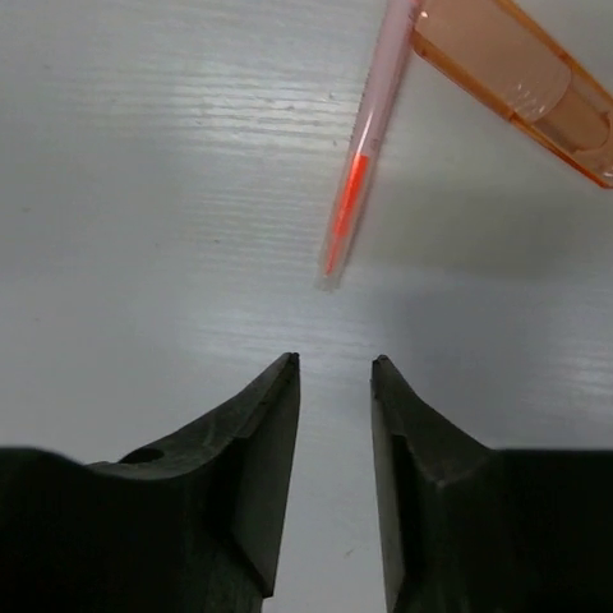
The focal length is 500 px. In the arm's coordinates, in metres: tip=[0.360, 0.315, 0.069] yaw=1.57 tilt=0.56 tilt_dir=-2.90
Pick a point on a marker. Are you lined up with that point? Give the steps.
Marker: at (391, 51)
Going straight down, the gripper lands at: (358, 311)
Error right in the image ≈ 0.011 m
Error up in the image ≈ 0.091 m
Image right, in the arm's axes = (cos(yaw), sin(yaw)) = (cos(1.57), sin(1.57)) = (0.001, 1.000)
Image up, in the arm's axes = (-sin(yaw), cos(yaw)) = (-1.000, 0.001)
Move = error right · image right + error up · image up = 0.011 · (0.001, 1.000) + 0.091 · (-1.000, 0.001) = (-0.091, 0.011) m
New position = tip + move = (0.360, 0.315) + (-0.091, 0.011) = (0.269, 0.326) m
Distance to move = √((-0.091)² + 0.011²) = 0.092 m
Lined up (within 0.02 m)? 0.092 ≥ 0.02, so no
